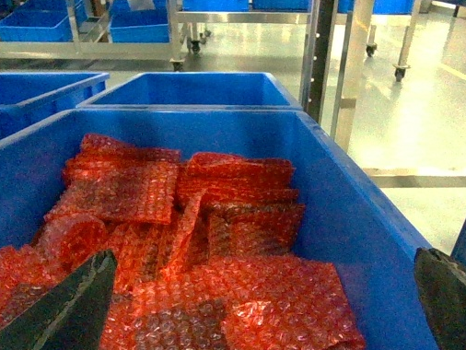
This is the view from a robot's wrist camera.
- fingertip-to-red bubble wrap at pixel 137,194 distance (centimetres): 35
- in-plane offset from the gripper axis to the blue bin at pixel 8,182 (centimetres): left by 24, down by 12
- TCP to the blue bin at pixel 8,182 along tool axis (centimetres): 25
